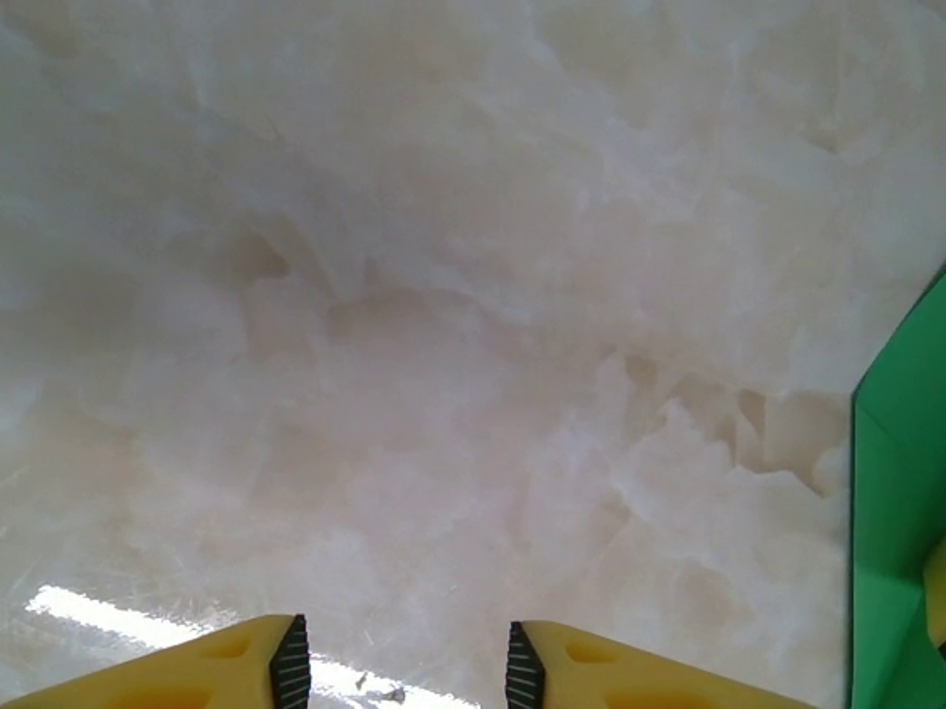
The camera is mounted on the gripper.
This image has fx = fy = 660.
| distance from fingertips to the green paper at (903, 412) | 177 mm |
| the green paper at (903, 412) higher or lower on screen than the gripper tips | higher |
